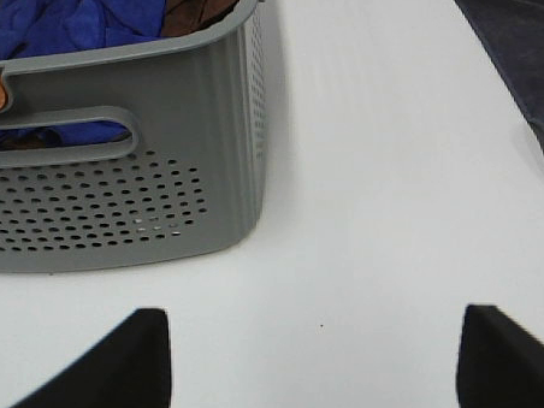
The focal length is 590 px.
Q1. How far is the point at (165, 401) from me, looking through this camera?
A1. 11.9 cm

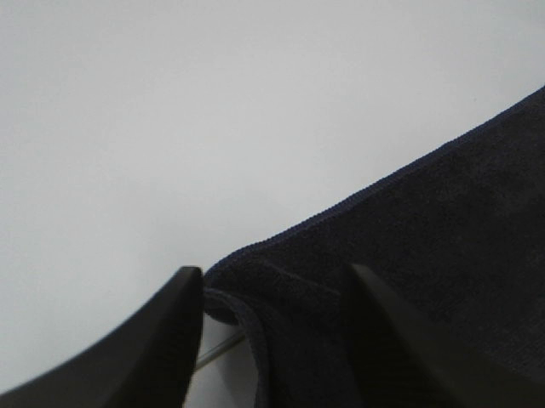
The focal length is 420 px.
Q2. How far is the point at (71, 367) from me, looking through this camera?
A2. 7.0 cm

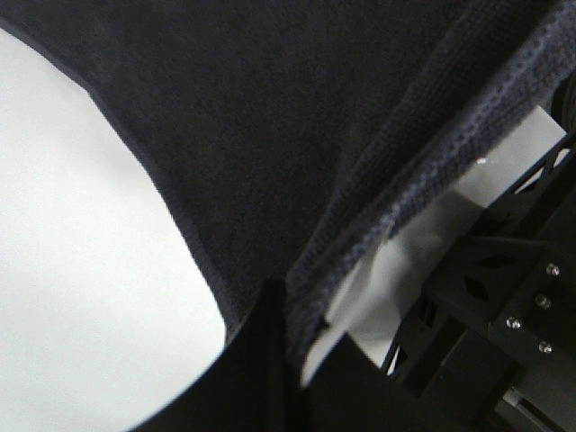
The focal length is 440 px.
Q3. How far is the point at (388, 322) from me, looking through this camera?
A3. 57.1 cm

